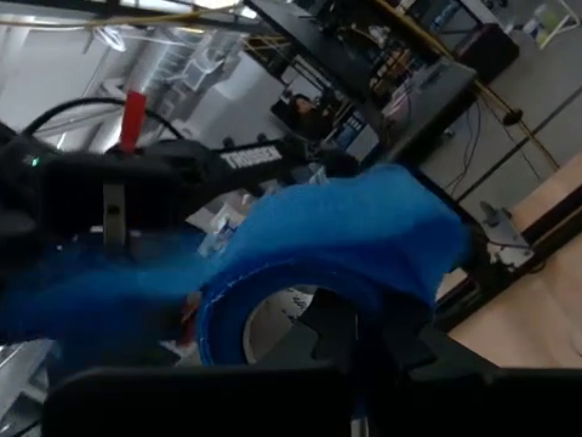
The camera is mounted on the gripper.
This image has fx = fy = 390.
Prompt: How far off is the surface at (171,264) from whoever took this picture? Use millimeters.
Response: 216

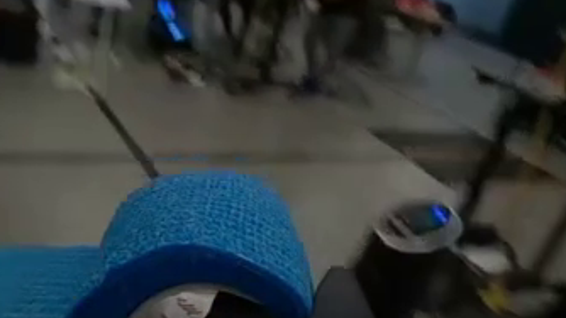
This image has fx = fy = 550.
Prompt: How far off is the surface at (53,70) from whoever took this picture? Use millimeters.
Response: 3669

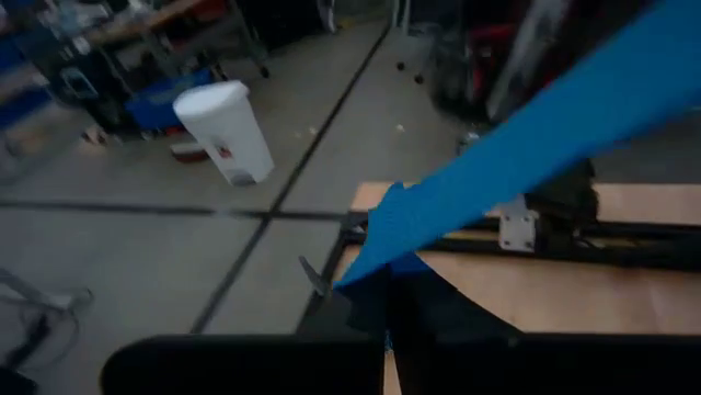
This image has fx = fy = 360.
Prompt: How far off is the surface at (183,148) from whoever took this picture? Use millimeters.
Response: 3023

